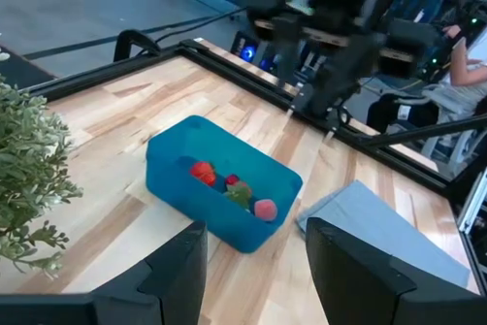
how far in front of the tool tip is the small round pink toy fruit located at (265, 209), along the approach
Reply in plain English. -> Roughly 275 mm ahead of the tips.
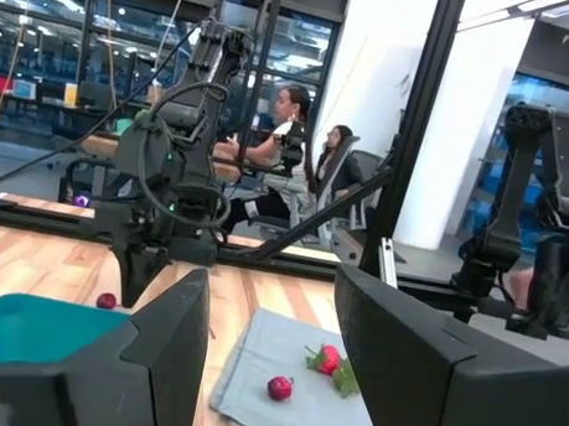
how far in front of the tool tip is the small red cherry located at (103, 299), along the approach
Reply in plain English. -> Roughly 343 mm ahead of the tips.
